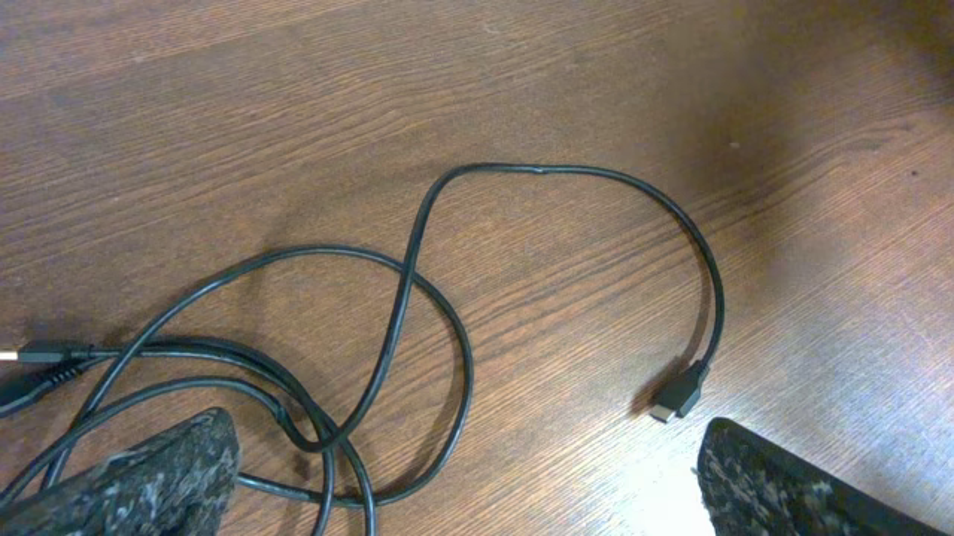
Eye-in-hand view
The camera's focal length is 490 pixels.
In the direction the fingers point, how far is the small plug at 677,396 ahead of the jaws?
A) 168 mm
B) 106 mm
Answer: A
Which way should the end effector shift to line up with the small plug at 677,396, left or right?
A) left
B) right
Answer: B
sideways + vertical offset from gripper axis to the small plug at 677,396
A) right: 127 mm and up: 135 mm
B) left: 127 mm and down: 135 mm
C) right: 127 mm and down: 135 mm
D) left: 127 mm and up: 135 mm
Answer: C
